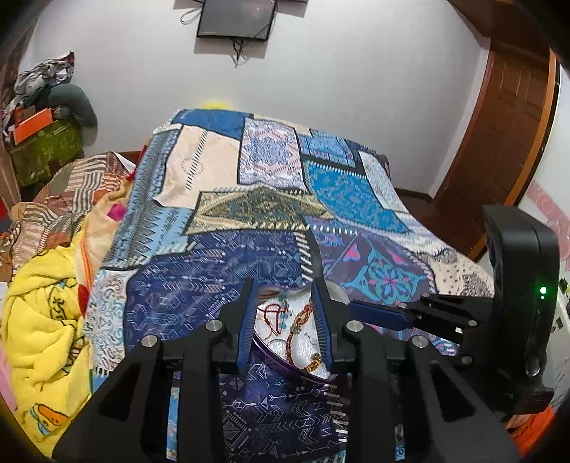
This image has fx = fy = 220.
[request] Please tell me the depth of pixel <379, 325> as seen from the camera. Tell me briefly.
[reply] Relative to the camera, pixel <379, 325> sits at a depth of 16 cm.
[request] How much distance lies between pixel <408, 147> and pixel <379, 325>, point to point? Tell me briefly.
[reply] A straight line from pixel <408, 147> to pixel <379, 325> would be 187 cm long.
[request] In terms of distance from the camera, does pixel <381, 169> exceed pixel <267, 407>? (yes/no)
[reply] yes
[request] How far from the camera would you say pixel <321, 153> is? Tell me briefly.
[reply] Pixel <321, 153> is at a depth of 64 cm.
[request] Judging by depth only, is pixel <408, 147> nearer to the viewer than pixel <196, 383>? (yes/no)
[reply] no
